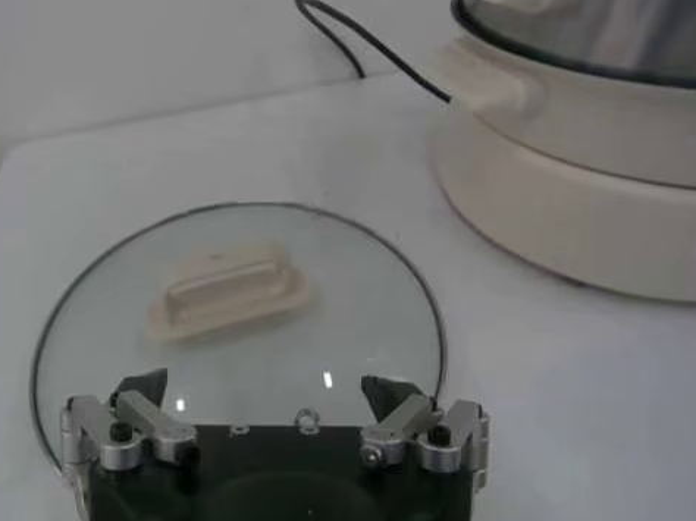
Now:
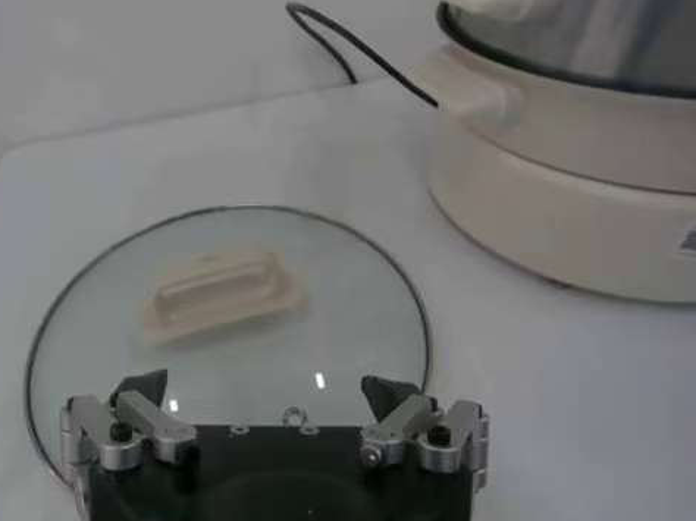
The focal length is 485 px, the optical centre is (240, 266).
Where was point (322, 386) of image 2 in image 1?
[329, 386]
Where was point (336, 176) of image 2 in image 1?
[345, 173]
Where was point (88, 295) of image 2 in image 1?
[95, 292]
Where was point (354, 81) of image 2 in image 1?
[362, 75]
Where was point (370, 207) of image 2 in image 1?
[380, 204]
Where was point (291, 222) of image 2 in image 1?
[300, 219]
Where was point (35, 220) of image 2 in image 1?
[41, 217]
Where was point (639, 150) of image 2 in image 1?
[662, 145]
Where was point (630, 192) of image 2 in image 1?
[651, 189]
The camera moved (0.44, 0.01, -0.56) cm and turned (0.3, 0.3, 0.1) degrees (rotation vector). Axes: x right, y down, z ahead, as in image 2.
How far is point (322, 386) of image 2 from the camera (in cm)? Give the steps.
In image 1: (329, 386)
Lens distortion: small
Without the rotation = (329, 386) rotated by (-0.3, -0.3, -0.1) degrees = (327, 388)
Disparity in x = 327 − 322 = 5 px, too small to triangulate
Depth by eye ≈ 30.8 cm
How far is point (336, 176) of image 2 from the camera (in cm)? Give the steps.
In image 1: (345, 173)
Lens distortion: small
Without the rotation = (345, 173) rotated by (-0.3, -0.3, -0.1) degrees = (342, 176)
Disparity in x = 342 − 336 = 6 px, too small to triangulate
Depth by eye ≈ 47.5 cm
